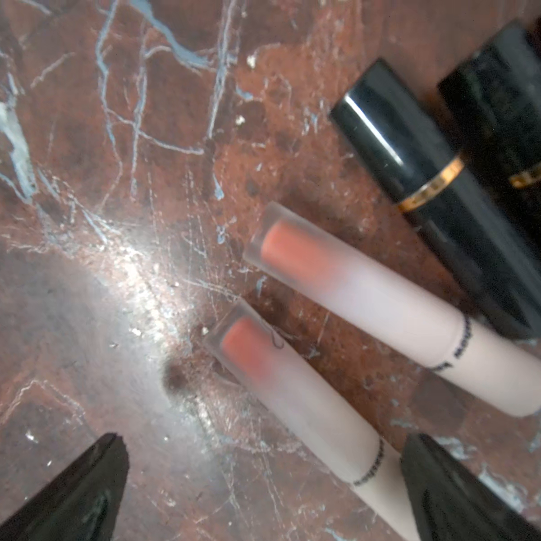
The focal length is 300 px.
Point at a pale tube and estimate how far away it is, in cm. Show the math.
Pixel: (292, 250)
Edges: (384, 342), (417, 285)
Apparent size = √((417 - 384)² + (342 - 285)²) = 66 px
Physical size ≈ 1.8 cm
Distance from the camera = focal length · physical size / apparent size = 300 · 1.8 / 66 = 8.2 cm
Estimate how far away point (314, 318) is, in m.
0.10
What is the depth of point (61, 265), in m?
0.11
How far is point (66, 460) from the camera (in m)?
0.13
